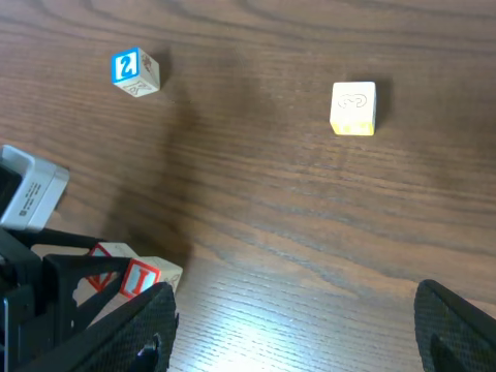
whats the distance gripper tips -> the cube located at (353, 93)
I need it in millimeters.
179 mm
